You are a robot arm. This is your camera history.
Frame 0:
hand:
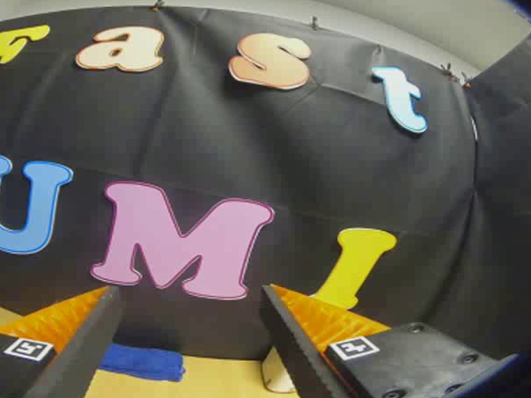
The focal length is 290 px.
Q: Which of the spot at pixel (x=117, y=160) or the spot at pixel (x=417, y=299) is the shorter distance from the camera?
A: the spot at pixel (x=117, y=160)
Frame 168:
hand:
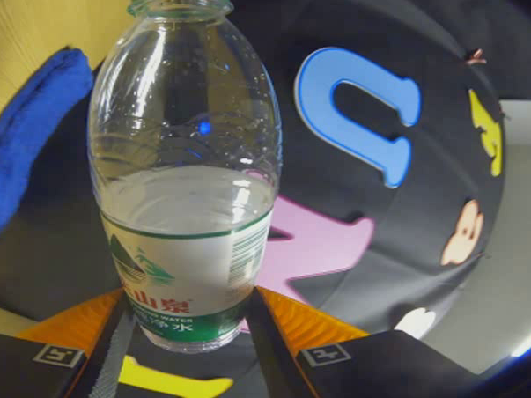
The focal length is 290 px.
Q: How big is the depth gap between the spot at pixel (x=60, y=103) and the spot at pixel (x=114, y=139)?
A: about 0.235 meters
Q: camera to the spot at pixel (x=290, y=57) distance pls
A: about 0.491 meters
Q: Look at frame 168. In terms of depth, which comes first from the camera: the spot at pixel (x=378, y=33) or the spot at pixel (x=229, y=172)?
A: the spot at pixel (x=229, y=172)
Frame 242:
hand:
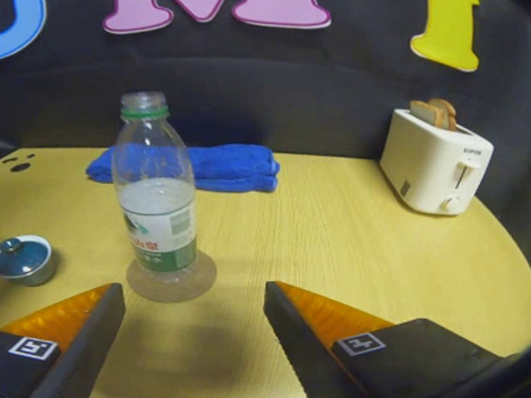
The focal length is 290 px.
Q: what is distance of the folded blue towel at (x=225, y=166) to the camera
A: about 0.446 meters
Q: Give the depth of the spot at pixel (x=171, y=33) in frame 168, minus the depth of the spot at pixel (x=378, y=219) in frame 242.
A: -0.323 meters
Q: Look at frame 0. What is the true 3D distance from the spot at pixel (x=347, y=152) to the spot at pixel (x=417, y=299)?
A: about 0.622 meters
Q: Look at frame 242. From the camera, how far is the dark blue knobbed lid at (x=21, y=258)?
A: about 0.202 meters
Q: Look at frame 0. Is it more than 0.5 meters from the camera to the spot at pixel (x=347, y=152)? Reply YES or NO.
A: YES
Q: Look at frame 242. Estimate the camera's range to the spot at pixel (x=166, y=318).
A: about 0.225 meters
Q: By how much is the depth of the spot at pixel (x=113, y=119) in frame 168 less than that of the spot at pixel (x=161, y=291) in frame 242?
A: 0.180 meters
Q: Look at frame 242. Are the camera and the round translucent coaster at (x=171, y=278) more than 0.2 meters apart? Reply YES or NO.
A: YES
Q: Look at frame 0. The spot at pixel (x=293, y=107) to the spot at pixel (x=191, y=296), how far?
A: about 0.573 meters
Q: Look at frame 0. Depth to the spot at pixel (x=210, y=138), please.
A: about 0.608 meters
